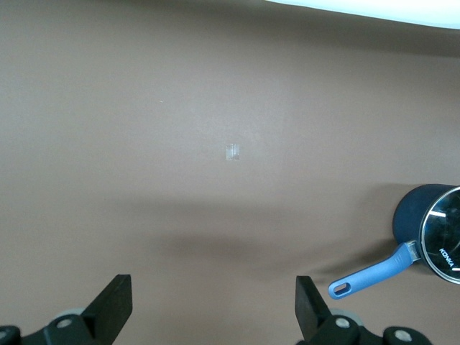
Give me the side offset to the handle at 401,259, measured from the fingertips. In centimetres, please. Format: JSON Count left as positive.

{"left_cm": -29.1}

